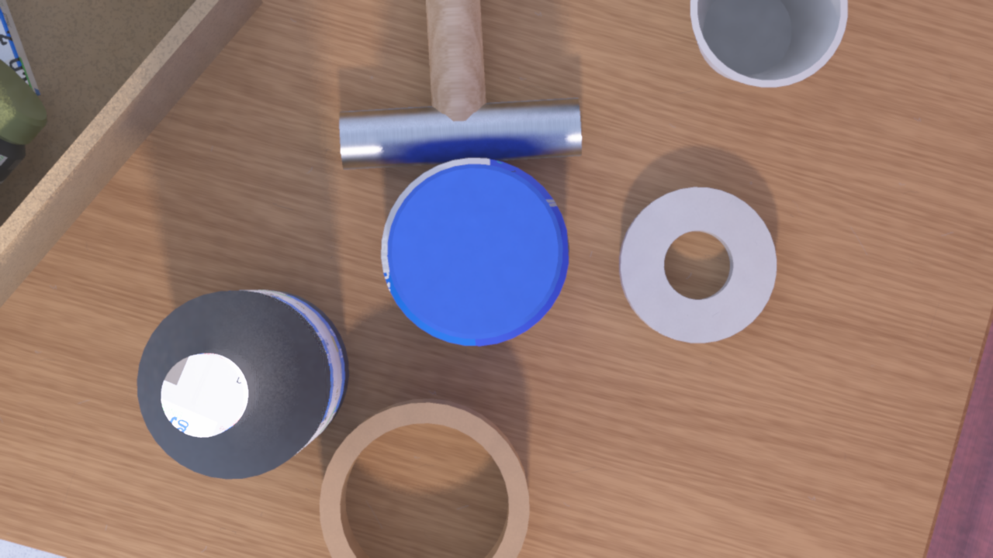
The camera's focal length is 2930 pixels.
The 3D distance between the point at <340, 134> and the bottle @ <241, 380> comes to 0.29m.
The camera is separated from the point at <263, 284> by 1.36m.
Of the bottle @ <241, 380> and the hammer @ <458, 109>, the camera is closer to the bottle.
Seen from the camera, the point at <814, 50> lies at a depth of 1.28m.
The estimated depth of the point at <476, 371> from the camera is 1.36m.
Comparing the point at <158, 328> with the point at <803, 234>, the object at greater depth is the point at <803, 234>.
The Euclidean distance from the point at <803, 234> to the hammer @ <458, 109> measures 0.17m.
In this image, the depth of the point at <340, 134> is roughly 1.34m.
